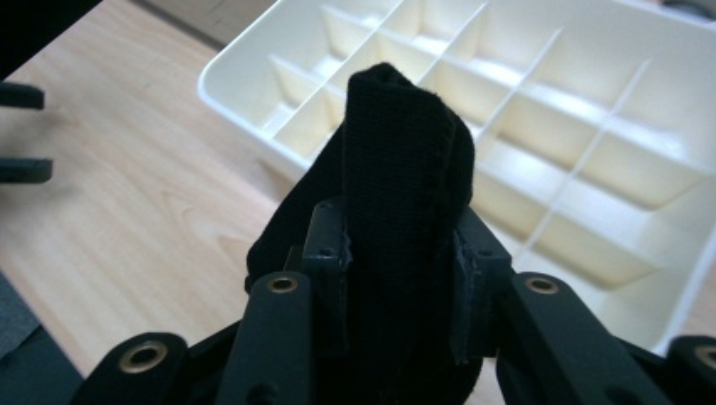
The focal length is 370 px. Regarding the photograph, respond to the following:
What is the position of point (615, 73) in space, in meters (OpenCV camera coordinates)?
(0.178, -0.089, 0.249)

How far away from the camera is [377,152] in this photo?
79 mm

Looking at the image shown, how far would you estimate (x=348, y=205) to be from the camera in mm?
83

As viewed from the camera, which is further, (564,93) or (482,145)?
(564,93)

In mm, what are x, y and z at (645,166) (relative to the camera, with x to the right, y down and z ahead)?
(171, -22, 215)

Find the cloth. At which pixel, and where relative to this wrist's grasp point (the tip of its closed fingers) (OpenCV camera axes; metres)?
[406, 127], offset (0.001, -0.024, -0.035)

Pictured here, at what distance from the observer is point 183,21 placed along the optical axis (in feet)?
1.30

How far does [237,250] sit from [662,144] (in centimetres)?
31.3

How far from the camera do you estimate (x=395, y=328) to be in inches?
3.33

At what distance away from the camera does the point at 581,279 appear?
0.22 meters

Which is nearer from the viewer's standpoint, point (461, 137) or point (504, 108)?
point (461, 137)

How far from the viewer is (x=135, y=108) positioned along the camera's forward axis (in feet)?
1.16

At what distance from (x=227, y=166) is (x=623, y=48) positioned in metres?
0.30

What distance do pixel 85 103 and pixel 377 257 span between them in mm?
415

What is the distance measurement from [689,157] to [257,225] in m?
0.30

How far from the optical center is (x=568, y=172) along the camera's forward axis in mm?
255

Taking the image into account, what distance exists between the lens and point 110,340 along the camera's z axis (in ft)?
0.85

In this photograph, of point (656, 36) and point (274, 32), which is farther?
point (274, 32)
